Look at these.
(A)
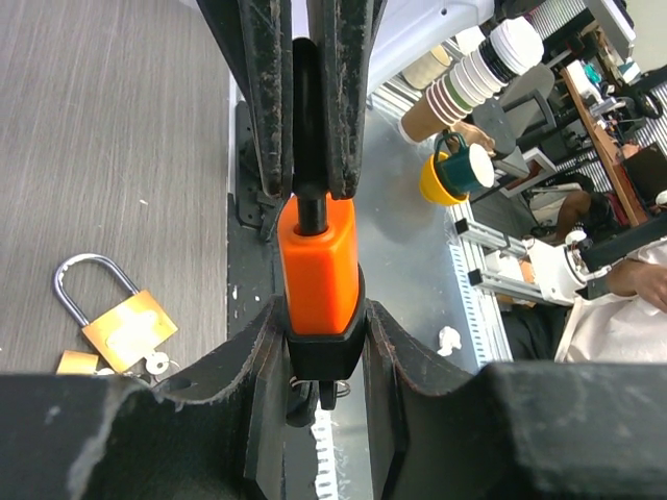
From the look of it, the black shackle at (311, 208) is 0.091 meters from the camera.
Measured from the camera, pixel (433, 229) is 0.787 meters away.
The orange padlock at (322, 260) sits 0.094 meters from the camera.
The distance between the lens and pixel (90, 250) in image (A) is 0.380 meters.
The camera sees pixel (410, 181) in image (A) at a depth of 0.802 meters.
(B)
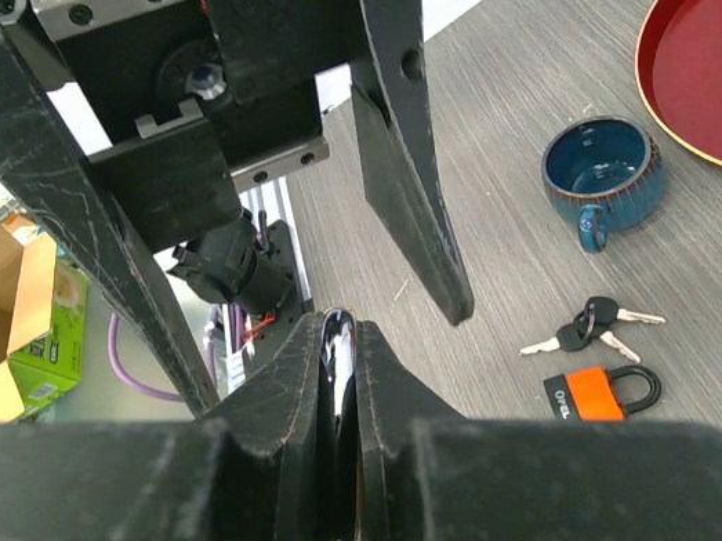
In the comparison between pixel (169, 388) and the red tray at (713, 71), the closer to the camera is the red tray at (713, 71).
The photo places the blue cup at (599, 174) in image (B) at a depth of 0.452 meters.
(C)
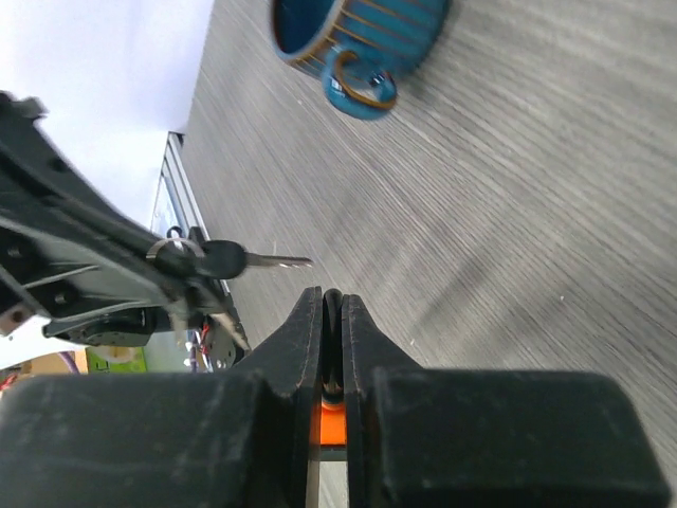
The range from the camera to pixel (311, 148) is 0.309 meters.
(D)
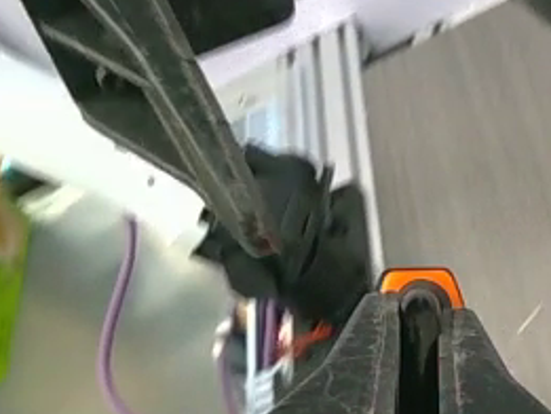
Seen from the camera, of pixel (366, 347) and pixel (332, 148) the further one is pixel (332, 148).
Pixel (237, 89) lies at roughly 0.873 meters from the camera.
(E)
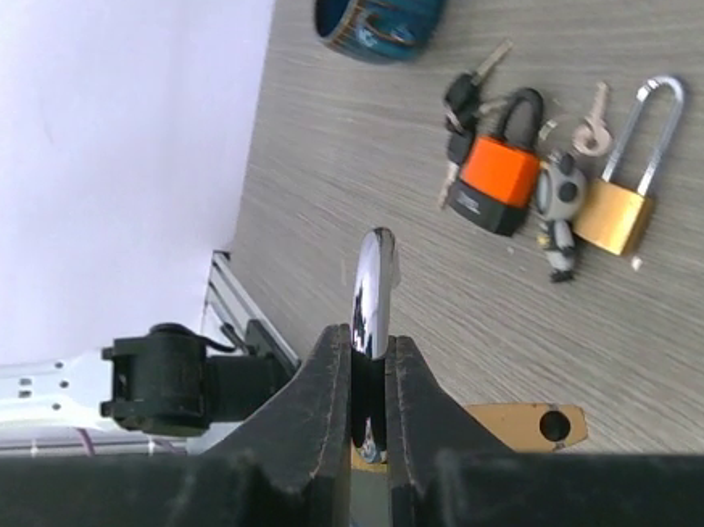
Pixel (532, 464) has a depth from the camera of 0.033 meters.
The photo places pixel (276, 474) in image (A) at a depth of 0.097 meters.
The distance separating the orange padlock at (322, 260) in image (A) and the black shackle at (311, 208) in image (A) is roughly 0.012 meters.
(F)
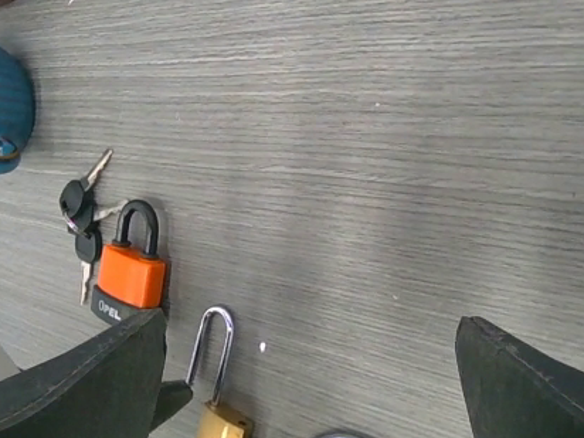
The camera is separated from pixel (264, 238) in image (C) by 0.374 meters.
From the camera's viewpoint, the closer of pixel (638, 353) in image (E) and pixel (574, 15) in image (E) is pixel (638, 353) in image (E).
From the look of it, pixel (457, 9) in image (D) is 0.781 meters from the camera.
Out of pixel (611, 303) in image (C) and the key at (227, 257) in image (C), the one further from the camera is the key at (227, 257) in image (C).
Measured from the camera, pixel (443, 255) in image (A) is 0.776 meters away.
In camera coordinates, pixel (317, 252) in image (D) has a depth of 0.576 meters.
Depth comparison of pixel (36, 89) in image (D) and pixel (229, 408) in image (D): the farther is pixel (229, 408) in image (D).
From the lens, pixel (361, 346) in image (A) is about 0.118 meters away.
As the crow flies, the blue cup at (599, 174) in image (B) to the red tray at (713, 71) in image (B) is 0.126 meters.
